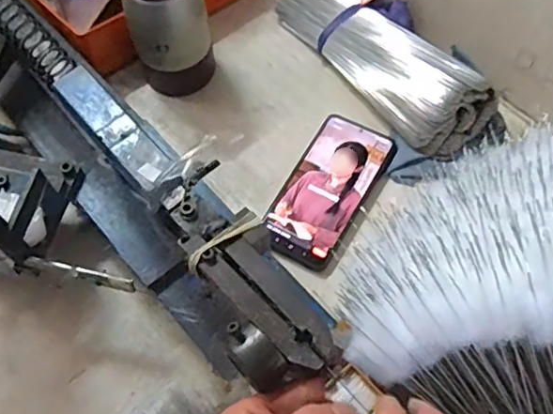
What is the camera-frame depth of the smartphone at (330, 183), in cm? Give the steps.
Edge pixels: (363, 126), (285, 257)
True span parallel to the image plane ≈ 15.0 cm
Span in the image = sqrt((363 - 285)^2 + (257 - 126)^2) = 152 px
Focal length ≈ 560 px
Distance = focal length * true span / span in the image = 560 * 15.0 / 152 = 55.3 cm
